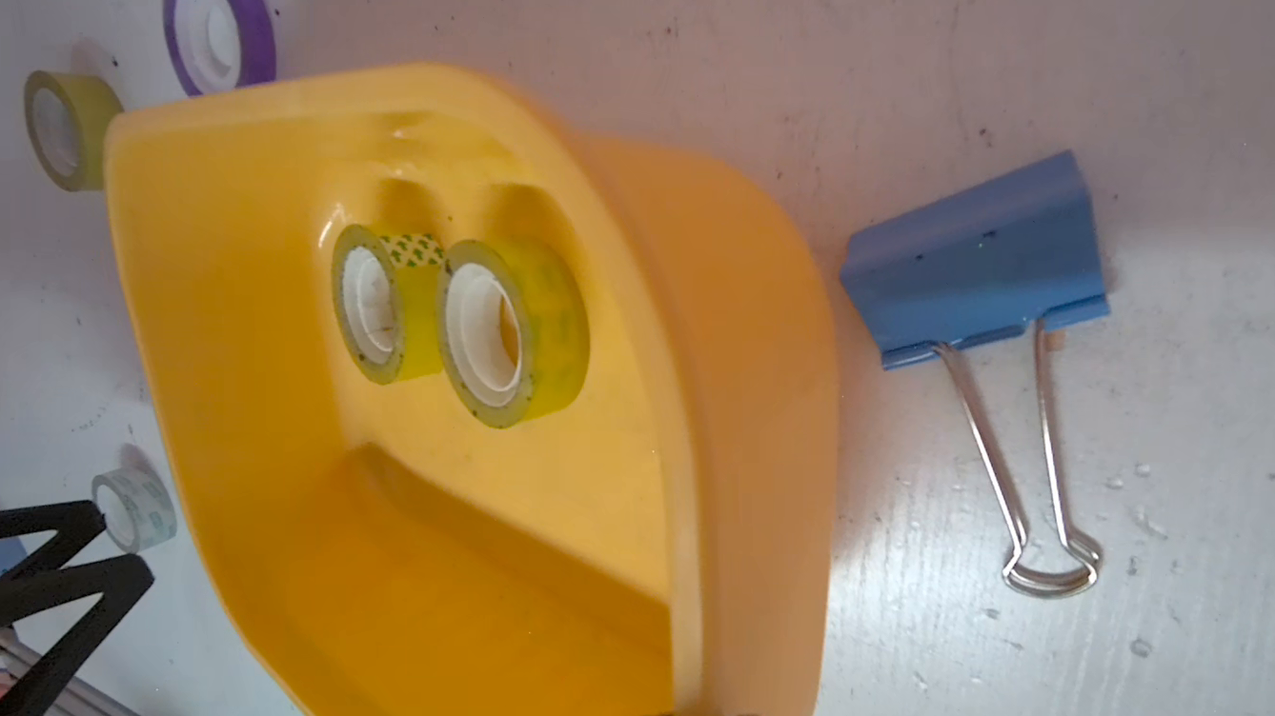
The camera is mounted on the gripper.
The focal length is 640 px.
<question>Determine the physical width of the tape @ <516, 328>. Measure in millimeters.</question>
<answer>~43 mm</answer>
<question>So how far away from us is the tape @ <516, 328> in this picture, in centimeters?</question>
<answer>~17.3 cm</answer>
